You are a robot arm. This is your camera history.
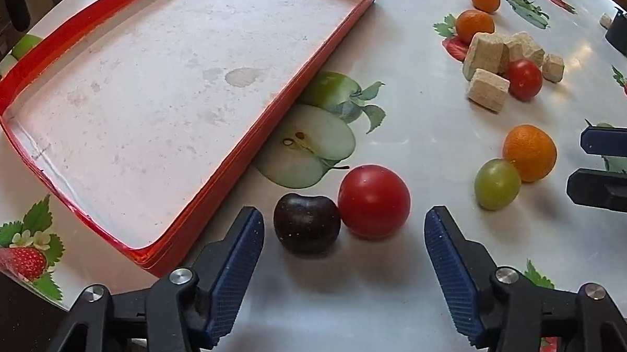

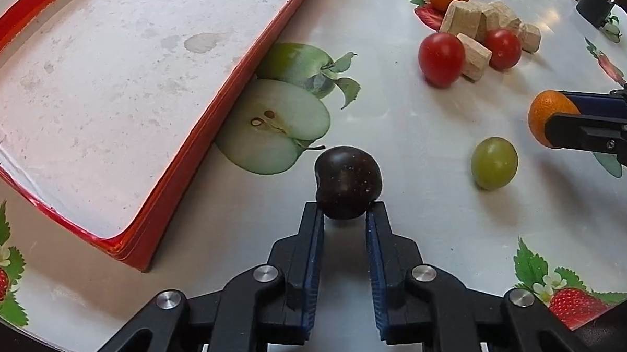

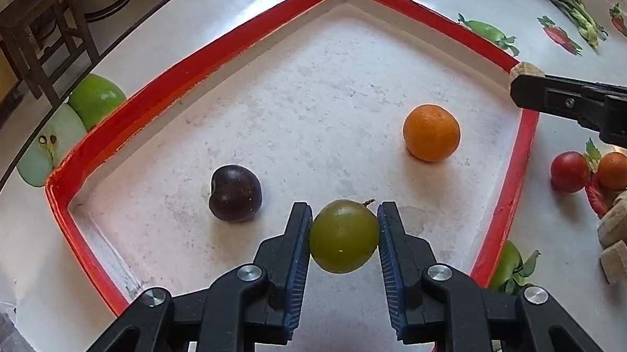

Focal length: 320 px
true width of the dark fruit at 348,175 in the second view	2.4 centimetres.
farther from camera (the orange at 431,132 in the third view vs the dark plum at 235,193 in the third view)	The orange.
